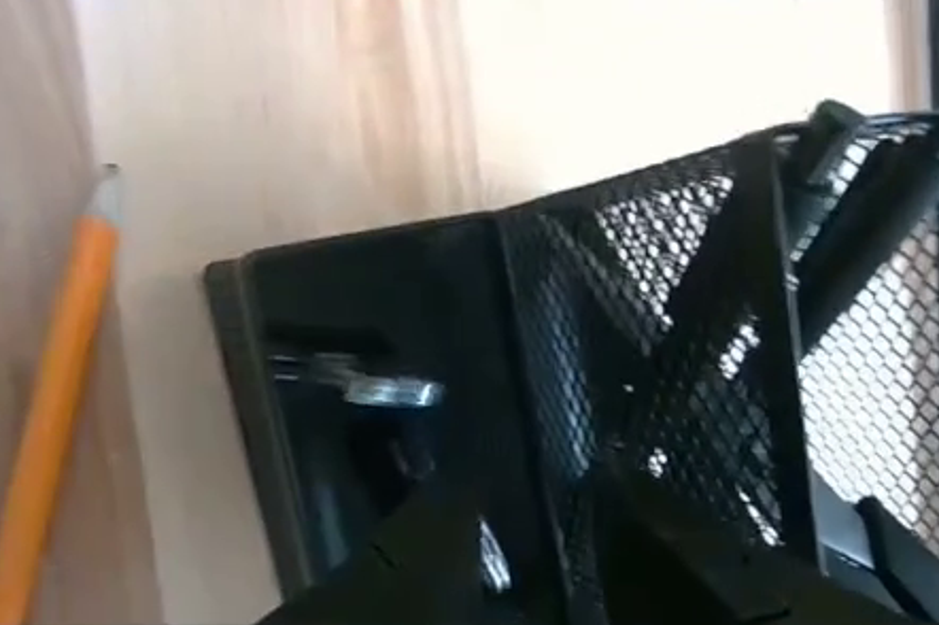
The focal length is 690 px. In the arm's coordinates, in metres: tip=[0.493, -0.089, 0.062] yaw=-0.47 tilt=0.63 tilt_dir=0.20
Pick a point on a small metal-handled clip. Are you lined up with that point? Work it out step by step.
Small metal-handled clip: at (364, 387)
Going straight down, the gripper lands at: (401, 443)
Error right in the image ≈ -0.009 m
Error up in the image ≈ 0.012 m
Image right, in the arm's axes = (cos(yaw), sin(yaw)) = (cos(-0.47), sin(-0.47)) = (0.892, -0.453)
Image up, in the arm's axes = (-sin(yaw), cos(yaw)) = (0.453, 0.892)
Move = error right · image right + error up · image up = -0.009 · (0.892, -0.453) + 0.012 · (0.453, 0.892) = (-0.003, 0.015) m
Goal = tip + move = (0.493, -0.089) + (-0.003, 0.015) = (0.490, -0.074) m
Length of the move = √((-0.003)² + 0.015²) = 0.015 m
Lined up (within 0.02 m)? 0.015 < 0.02, so yes
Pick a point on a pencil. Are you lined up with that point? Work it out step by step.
Pencil: at (54, 392)
Going straight down, the gripper lands at: (401, 443)
Error right in the image ≈ -0.069 m
Error up in the image ≈ 0.012 m
Image right, in the arm's axes = (cos(yaw), sin(yaw)) = (cos(-0.47), sin(-0.47)) = (0.892, -0.453)
Image up, in the arm's axes = (-sin(yaw), cos(yaw)) = (0.453, 0.892)
Move = error right · image right + error up · image up = -0.069 · (0.892, -0.453) + 0.012 · (0.453, 0.892) = (-0.056, 0.042) m
Goal = tip + move = (0.493, -0.089) + (-0.056, 0.042) = (0.437, -0.047) m
Length of the move = √((-0.056)² + 0.042²) = 0.070 m
Lined up (within 0.02 m)? 0.070 ≥ 0.02, so no
